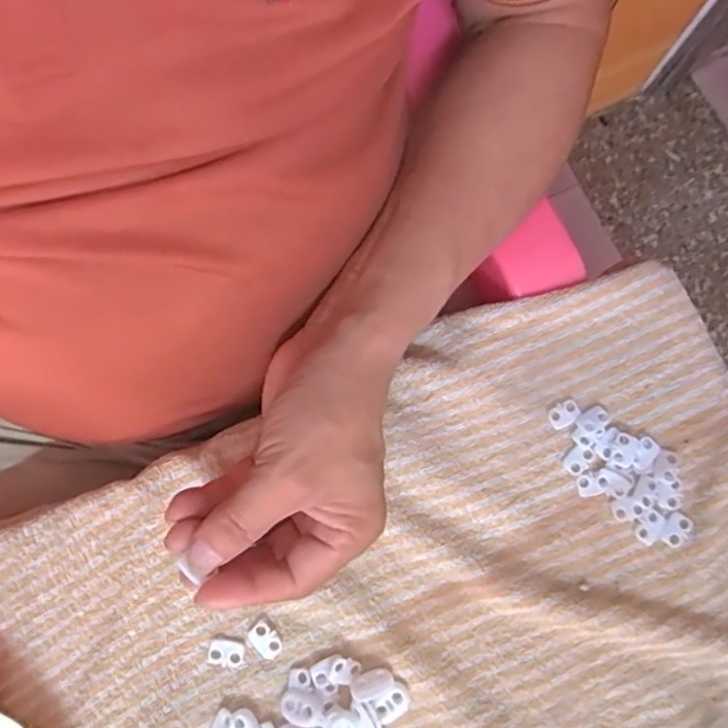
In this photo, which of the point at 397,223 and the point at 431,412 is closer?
the point at 397,223

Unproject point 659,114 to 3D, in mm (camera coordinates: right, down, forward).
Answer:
(439, -370, 907)

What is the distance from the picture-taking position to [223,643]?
31.9 centimetres

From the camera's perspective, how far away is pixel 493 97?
1.015 feet

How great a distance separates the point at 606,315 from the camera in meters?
0.353

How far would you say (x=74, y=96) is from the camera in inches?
8.43

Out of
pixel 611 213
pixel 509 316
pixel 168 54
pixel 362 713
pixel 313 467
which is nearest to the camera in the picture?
pixel 168 54

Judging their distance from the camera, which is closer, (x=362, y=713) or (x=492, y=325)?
(x=362, y=713)

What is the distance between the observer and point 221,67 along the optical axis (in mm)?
221

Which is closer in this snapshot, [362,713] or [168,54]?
[168,54]

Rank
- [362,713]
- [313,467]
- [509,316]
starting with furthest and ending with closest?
1. [509,316]
2. [362,713]
3. [313,467]

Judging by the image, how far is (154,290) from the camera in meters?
0.269

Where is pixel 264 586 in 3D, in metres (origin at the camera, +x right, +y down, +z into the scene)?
(-0.044, 0.098, 0.269)

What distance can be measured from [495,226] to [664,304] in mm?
123

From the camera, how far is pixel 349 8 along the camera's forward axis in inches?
8.59

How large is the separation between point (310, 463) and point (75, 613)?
0.563 ft

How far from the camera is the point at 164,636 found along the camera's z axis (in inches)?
12.62

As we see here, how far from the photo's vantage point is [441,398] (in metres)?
0.344

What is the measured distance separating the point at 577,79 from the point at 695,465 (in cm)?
22.1

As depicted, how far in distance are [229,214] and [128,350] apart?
0.082 metres

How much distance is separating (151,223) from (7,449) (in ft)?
0.714

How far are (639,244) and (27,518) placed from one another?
854 millimetres

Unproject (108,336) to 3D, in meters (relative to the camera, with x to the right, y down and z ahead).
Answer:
(-0.117, -0.012, 0.279)
